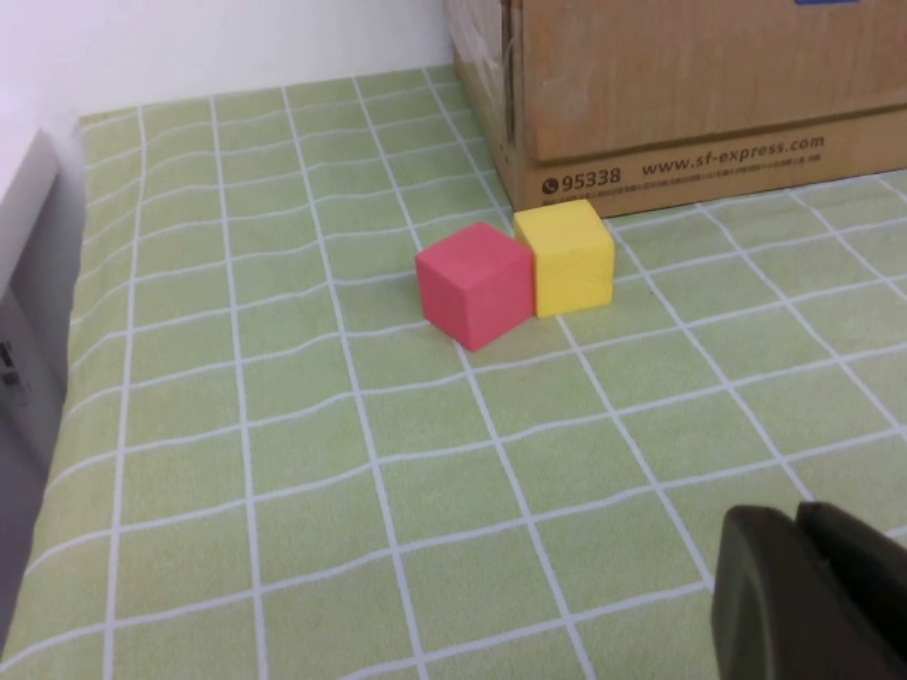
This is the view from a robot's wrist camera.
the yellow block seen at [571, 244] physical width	3.8 cm
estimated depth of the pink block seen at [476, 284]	37.3 cm
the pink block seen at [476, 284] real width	6.1 cm
